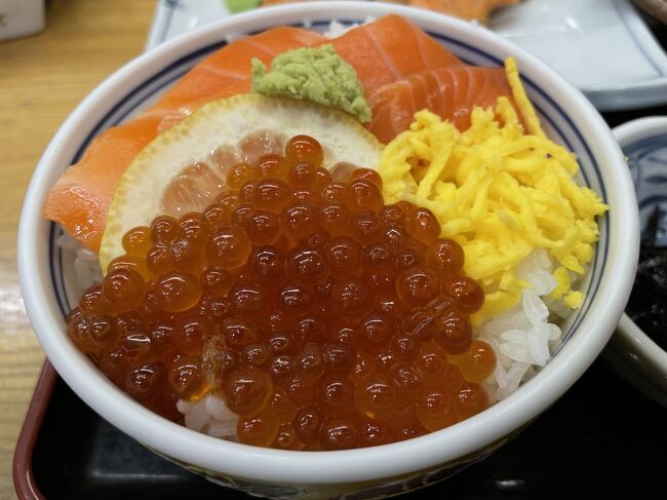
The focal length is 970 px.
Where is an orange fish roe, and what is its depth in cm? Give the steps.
Pixel: (295, 311)
Edges: (85, 293), (488, 345)
Apparent size = sqrt((488 - 85)^2 + (345 - 293)^2) = 406 px
Physical size: about 7.7 cm
Distance from the camera = focal length * physical size / apparent size = 970 * 7.7 / 406 = 18.4 cm
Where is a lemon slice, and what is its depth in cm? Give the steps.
Pixel: (223, 136)
Edges: (112, 199), (344, 113)
Apparent size = sqrt((344 - 112)^2 + (199 - 113)^2) = 247 px
Physical size: about 5.3 cm
Distance from the camera = focal length * physical size / apparent size = 970 * 5.3 / 247 = 20.8 cm
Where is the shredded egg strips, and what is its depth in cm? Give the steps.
Pixel: (498, 195)
Edges: (416, 115), (582, 294)
Apparent size = sqrt((582 - 416)^2 + (294 - 115)^2) = 244 px
Physical size: about 5.1 cm
Distance from the camera = focal length * physical size / apparent size = 970 * 5.1 / 244 = 20.3 cm
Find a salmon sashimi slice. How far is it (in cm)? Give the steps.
Pixel: (136, 133)
Edges: (48, 218), (288, 27)
Apparent size = sqrt((288 - 48)^2 + (218 - 27)^2) = 307 px
Physical size: about 6.7 cm
Distance from the camera = focal length * physical size / apparent size = 970 * 6.7 / 307 = 21.2 cm
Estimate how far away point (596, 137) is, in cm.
20.8
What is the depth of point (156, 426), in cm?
16.9
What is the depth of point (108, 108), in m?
0.221
